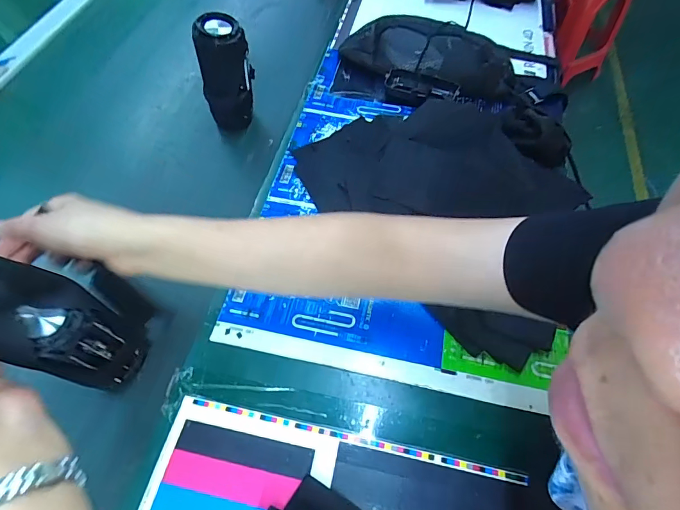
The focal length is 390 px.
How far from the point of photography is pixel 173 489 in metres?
0.347

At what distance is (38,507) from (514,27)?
2.781 ft

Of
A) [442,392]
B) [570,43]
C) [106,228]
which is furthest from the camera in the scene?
[570,43]

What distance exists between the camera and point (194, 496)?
13.54 inches

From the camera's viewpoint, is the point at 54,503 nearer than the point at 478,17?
Yes

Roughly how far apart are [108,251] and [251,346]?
16.7 centimetres

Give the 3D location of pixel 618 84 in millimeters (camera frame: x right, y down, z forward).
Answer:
(1092, -669, 1541)

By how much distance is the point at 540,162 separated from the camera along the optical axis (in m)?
0.519

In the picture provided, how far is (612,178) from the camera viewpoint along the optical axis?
1.385m

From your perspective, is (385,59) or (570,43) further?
(570,43)

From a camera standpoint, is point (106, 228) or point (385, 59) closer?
point (106, 228)

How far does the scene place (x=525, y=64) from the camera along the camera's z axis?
63.7cm

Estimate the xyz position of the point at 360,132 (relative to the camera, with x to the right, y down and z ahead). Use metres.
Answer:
(0.027, -0.166, 0.533)

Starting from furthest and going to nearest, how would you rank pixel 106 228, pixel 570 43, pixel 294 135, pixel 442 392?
pixel 570 43, pixel 294 135, pixel 442 392, pixel 106 228

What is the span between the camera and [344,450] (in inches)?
14.29

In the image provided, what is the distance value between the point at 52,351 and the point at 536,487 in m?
0.410

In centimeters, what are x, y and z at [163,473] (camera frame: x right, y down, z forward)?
(-15.7, 19.4, 35.3)

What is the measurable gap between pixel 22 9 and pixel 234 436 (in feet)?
5.125

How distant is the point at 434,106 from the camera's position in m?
0.491

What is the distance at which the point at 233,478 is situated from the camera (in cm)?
35.1

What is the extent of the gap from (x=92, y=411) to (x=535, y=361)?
0.439m

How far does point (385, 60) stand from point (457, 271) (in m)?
0.454

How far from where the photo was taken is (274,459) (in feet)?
1.176
